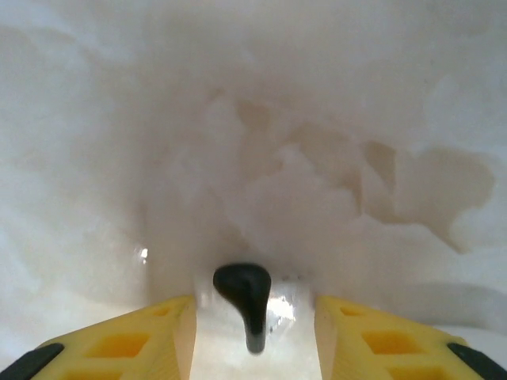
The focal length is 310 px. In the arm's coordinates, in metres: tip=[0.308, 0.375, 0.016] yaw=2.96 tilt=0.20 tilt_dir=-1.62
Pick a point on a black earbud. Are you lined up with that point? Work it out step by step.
Black earbud: pixel (243, 284)
Where the gripper would land: (255, 308)
Gap right in the image ≈ -0.004 m
Gap up in the image ≈ 0.008 m
Image right, in the arm's axes = (cos(yaw), sin(yaw)) = (cos(2.96), sin(2.96)) = (-0.984, 0.181)
Image up, in the arm's axes = (-sin(yaw), cos(yaw)) = (-0.181, -0.984)
Move = gap right × image right + gap up × image up = -0.004 × (-0.984, 0.181) + 0.008 × (-0.181, -0.984) = (0.002, -0.009) m
New position = tip + move = (0.308, 0.375) + (0.002, -0.009) = (0.310, 0.366) m
Distance to move = √(0.002² + (-0.009)²) = 0.009 m
Lined up (within 0.02 m)? 0.009 < 0.02, so yes
